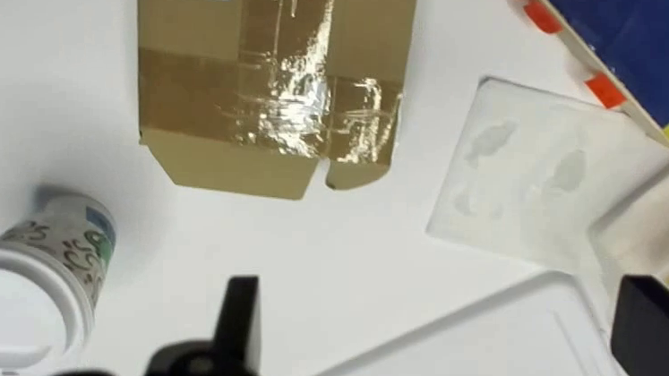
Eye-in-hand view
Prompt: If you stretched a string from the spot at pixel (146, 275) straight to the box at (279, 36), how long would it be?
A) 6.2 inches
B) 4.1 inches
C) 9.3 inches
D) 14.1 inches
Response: C

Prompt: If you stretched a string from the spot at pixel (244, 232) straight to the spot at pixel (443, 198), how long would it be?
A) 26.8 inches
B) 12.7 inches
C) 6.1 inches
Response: C

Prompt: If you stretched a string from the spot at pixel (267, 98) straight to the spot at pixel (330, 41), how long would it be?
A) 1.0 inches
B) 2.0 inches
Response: B

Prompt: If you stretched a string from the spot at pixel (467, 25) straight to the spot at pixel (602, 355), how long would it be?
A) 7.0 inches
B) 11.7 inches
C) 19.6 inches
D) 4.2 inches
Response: B

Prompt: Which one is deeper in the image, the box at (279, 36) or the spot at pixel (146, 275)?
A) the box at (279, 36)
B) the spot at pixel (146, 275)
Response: B

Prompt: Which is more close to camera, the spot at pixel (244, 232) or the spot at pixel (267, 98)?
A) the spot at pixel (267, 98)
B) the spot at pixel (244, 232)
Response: A

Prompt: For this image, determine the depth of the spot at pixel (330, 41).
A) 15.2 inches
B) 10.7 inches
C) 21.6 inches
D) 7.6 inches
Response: A

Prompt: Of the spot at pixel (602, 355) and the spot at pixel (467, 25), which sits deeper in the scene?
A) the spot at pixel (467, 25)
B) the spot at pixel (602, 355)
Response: B

